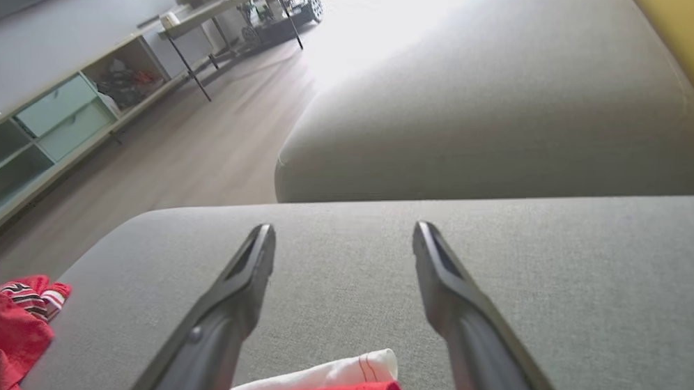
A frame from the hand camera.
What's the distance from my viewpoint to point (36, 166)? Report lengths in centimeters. roughly 175.3 cm
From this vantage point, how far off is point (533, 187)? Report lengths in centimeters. roughly 39.4 cm
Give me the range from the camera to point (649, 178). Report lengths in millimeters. roughly 349 mm
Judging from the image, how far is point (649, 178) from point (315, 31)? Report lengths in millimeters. roughly 2577 mm
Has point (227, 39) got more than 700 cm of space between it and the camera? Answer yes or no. no
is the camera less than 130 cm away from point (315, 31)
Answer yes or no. no
